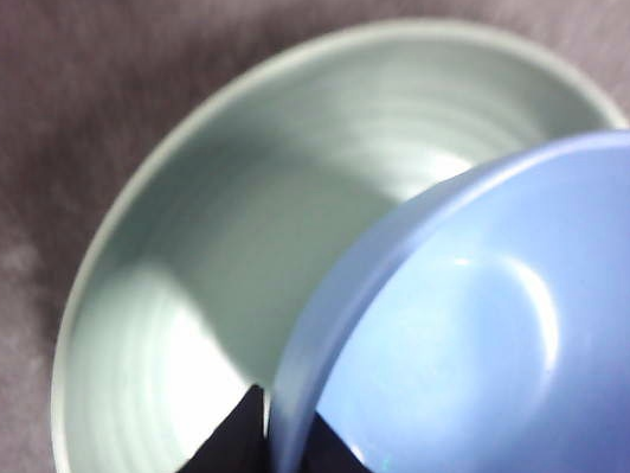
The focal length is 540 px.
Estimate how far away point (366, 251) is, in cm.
9.8
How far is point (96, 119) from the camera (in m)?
0.14
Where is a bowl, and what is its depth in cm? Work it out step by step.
Pixel: (213, 247)
Endpoints: (52, 398), (513, 36)
Apparent span = sqrt((513 - 52)^2 + (398 - 36)^2) = 586 px
True span ≈ 16.3 cm
Depth = focal length * true span / apparent span = 540 * 16.3 / 586 = 15.0 cm
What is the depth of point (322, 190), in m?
0.17
